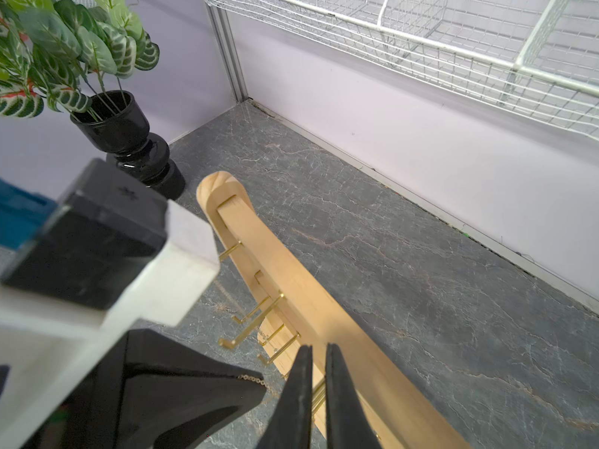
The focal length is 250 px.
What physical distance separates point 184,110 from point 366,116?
472mm

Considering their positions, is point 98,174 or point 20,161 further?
point 20,161

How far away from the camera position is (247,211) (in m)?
0.142

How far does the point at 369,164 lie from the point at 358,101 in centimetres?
12.3

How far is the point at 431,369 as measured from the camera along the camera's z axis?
1.071ft

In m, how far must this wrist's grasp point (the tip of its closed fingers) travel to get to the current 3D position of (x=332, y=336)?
0.013

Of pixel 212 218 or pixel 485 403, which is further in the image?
pixel 485 403

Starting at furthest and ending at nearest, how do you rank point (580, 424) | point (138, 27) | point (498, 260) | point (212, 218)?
point (498, 260) → point (138, 27) → point (580, 424) → point (212, 218)

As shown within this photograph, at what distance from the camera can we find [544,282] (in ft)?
1.208

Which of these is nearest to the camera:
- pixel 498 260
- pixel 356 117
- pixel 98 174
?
pixel 98 174

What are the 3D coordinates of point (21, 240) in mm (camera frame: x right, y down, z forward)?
(-71, 4, 70)

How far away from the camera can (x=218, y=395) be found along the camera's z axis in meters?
0.135

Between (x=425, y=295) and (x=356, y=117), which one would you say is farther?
(x=356, y=117)

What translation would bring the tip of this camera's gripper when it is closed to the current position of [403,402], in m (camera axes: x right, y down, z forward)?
(0.031, 0.012, -0.005)

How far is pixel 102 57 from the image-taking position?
0.351 metres

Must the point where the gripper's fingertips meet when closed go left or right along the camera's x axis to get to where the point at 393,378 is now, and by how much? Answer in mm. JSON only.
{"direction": "right", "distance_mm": 29}

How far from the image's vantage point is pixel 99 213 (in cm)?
6.8

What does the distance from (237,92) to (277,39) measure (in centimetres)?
24.2

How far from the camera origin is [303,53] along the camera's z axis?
1.637ft

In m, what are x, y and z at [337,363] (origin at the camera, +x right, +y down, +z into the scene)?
(0.013, 0.042, 0.083)

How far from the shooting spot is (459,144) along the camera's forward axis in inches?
14.60

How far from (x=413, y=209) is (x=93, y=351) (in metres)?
0.475

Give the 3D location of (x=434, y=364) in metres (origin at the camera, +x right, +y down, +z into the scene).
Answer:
(0.180, 0.174, 0.329)

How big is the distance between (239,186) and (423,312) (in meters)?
0.338

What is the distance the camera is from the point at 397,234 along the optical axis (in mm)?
438

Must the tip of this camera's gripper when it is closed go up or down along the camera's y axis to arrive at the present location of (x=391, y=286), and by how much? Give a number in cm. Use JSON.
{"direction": "down", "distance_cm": 4.2}

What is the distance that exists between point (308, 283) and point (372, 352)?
38 mm
